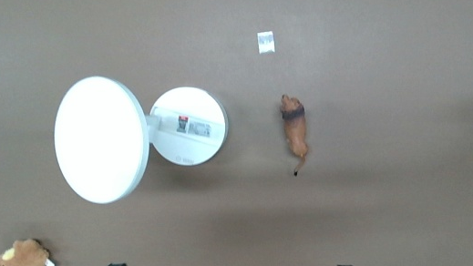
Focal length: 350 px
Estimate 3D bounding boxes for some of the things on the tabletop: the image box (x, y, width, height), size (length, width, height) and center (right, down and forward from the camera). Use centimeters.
white round lamp: [55, 77, 173, 126]; [14.3, 11.4, 25.3]; [-9.8, -0.1, 44.0] cm
brown dog figurine: [281, 95, 28, 81]; [11.5, 3.2, 6.4]; [8.8, 0.1, 51.8] cm

